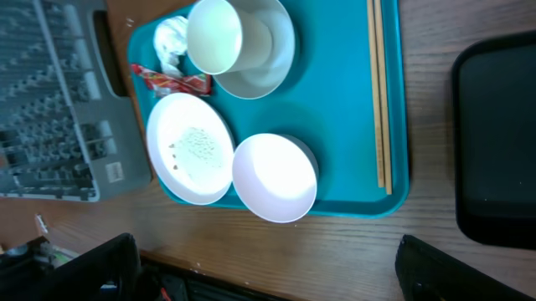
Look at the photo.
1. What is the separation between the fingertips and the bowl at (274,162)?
281 mm.
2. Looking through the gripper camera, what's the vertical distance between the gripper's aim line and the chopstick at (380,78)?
20 mm up.
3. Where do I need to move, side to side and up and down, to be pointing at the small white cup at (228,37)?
39 mm to the left, then 61 mm up.
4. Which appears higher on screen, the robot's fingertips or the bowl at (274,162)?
The bowl at (274,162).
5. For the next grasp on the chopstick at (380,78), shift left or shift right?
Right.
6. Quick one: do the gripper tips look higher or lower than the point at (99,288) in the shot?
Higher.
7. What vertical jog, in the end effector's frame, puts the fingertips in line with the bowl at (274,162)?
101 mm down.
